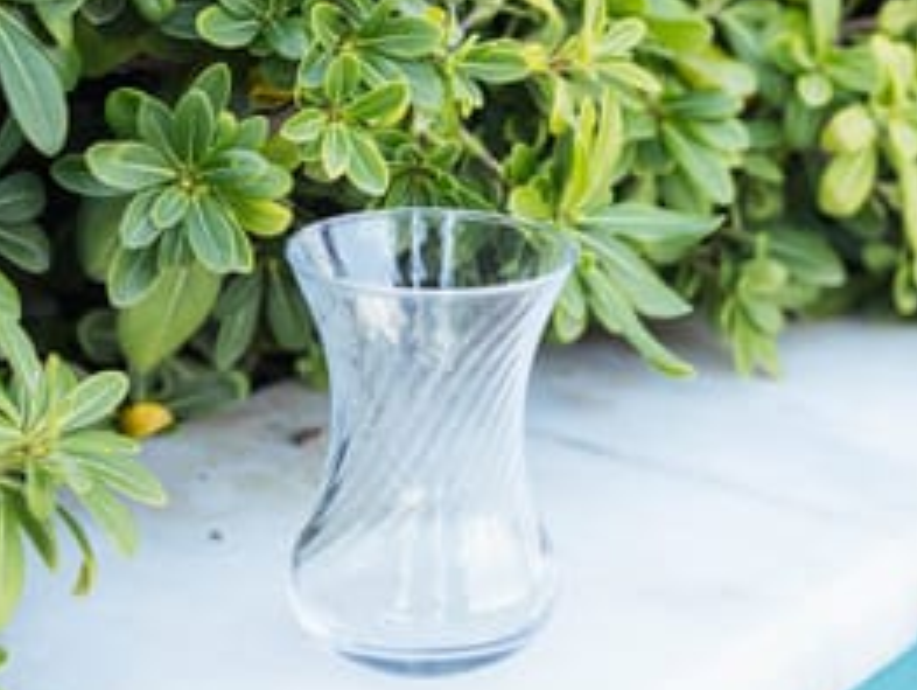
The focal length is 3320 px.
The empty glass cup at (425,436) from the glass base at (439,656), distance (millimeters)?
46
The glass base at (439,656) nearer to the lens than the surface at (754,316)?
yes
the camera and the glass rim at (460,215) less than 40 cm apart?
no
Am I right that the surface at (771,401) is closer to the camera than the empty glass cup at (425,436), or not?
no
